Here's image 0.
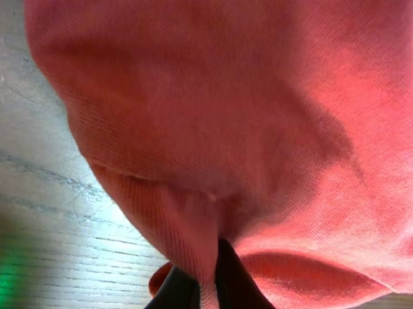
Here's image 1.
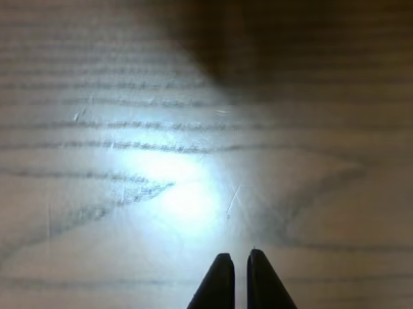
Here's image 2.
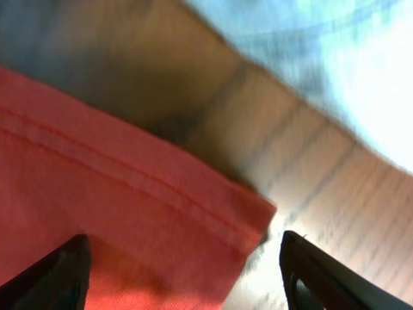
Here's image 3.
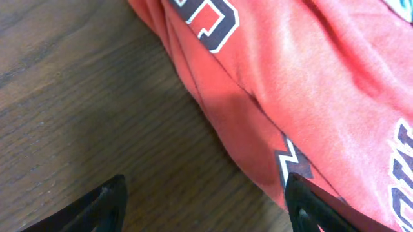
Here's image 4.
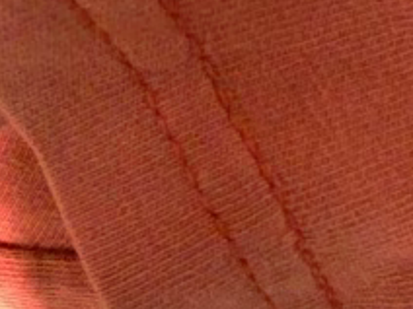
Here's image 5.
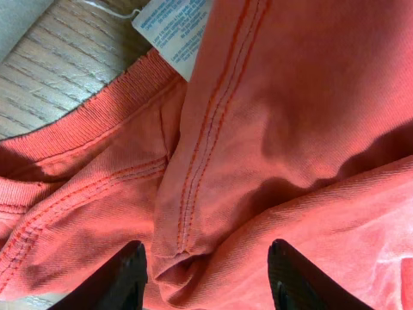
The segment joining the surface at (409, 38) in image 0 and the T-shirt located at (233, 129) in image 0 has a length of 7 centimetres.
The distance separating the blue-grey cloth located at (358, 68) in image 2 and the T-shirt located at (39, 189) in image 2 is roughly 11 centimetres.
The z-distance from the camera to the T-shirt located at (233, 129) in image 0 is 10 centimetres.
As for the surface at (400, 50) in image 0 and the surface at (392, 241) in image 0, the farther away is the surface at (392, 241) in image 0.
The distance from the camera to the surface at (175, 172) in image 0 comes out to 10 centimetres.
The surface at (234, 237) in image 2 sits 10 centimetres from the camera.
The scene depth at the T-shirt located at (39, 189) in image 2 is 9 centimetres.
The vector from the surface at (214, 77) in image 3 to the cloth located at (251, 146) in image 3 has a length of 4 centimetres.
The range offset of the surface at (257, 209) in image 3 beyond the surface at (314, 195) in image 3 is 4 centimetres.
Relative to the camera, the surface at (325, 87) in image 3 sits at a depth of 11 centimetres.
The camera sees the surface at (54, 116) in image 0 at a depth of 9 centimetres.
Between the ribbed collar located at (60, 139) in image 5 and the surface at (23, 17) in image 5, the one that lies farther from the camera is the ribbed collar located at (60, 139) in image 5.
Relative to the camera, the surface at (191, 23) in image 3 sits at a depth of 11 centimetres.
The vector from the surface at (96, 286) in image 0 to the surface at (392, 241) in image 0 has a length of 15 centimetres.
